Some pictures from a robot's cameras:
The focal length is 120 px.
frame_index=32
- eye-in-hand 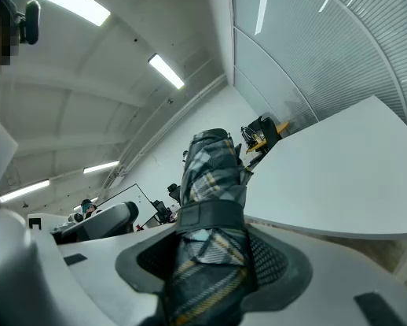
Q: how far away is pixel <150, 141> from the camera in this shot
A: approximately 364 cm
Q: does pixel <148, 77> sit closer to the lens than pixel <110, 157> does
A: yep
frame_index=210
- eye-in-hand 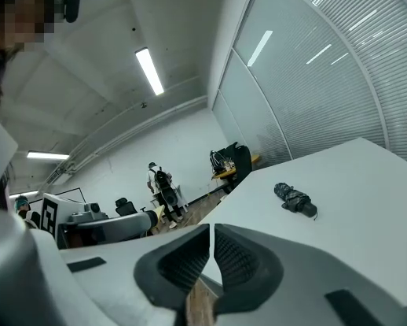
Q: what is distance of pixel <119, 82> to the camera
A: approximately 233 cm
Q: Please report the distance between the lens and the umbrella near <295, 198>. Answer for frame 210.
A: approximately 34 cm
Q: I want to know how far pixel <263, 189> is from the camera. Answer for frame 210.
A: approximately 65 cm
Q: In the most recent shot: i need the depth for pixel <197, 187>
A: approximately 353 cm
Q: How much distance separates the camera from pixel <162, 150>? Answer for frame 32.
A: approximately 424 cm
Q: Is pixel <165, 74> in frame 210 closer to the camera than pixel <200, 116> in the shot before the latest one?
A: yep
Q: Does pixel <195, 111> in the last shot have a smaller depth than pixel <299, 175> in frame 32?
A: nope
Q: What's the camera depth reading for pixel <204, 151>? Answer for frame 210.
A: approximately 355 cm
